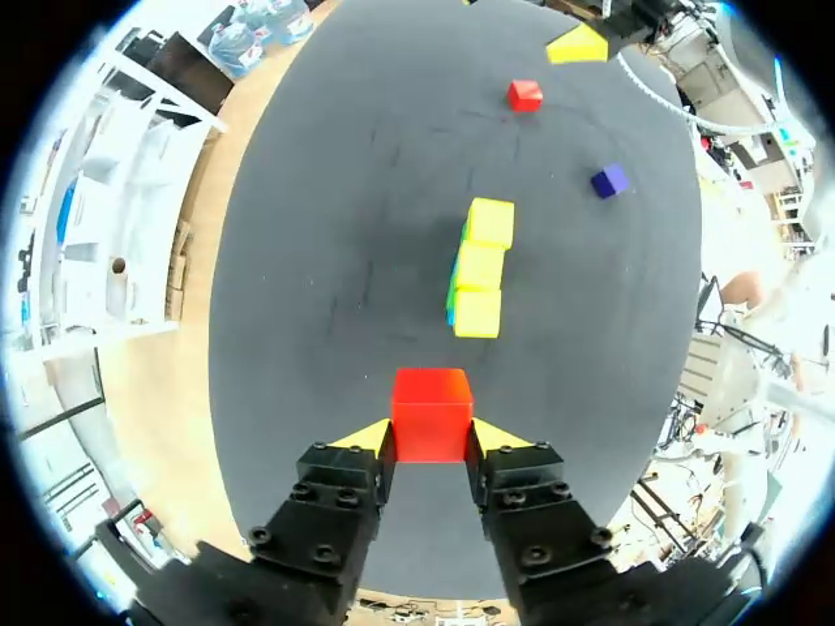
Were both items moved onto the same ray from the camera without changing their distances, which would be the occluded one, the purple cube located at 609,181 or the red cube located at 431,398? The purple cube.
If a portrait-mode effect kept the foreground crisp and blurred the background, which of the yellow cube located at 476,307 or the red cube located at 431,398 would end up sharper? The red cube.
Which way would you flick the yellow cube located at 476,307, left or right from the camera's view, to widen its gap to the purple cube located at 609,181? Left.
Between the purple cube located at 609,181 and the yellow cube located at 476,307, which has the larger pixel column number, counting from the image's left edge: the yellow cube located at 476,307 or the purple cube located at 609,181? The purple cube.
